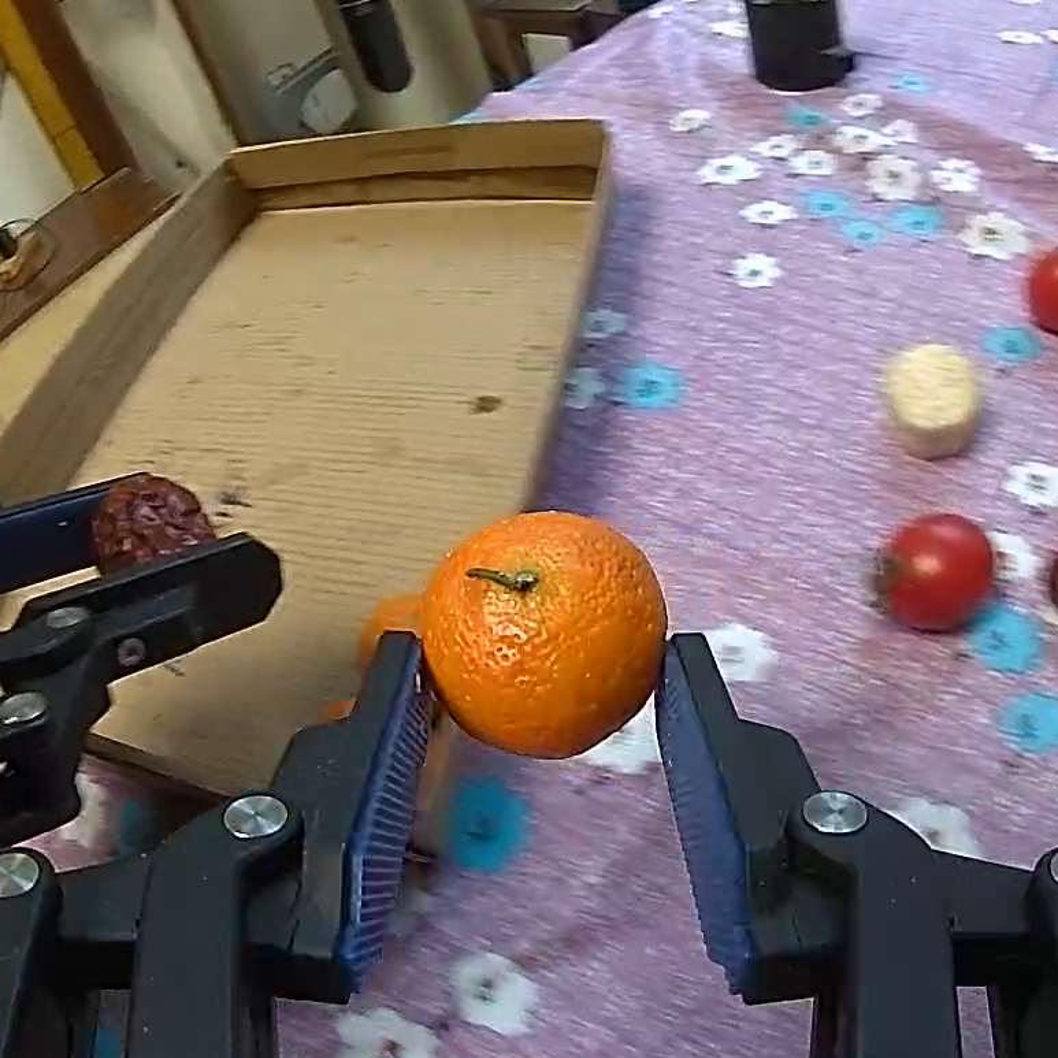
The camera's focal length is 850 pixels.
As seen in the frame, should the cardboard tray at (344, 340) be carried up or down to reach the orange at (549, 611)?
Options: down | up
down

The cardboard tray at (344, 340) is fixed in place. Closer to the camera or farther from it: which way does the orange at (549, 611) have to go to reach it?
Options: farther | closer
farther

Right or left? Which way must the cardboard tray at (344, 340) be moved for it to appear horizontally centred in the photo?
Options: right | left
right

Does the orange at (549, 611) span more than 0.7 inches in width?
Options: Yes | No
Yes

